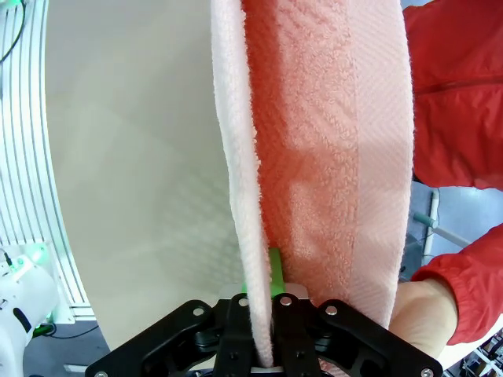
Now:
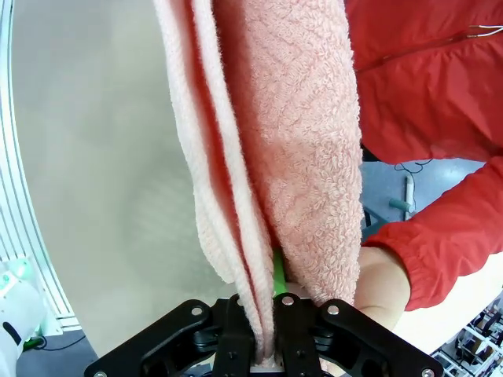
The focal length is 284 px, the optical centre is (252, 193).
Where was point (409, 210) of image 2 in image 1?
[432, 226]
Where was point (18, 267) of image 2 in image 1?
[34, 252]
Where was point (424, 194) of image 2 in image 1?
[449, 210]
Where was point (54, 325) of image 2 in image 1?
[67, 313]
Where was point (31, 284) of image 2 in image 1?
[46, 270]
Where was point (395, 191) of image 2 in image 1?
[421, 205]
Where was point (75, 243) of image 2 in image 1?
[99, 235]
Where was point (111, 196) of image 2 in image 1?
[144, 189]
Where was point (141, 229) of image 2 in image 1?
[172, 226]
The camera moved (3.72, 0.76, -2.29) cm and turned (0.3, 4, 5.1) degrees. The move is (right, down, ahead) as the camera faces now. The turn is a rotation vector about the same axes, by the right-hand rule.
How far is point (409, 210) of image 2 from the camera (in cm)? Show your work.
In image 1: (432, 226)
Lens distortion: too large to triangulate
Estimated depth: about 175.9 cm
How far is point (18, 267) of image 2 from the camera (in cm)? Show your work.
In image 1: (34, 252)
Lens distortion: too large to triangulate
Estimated depth: about 52.3 cm
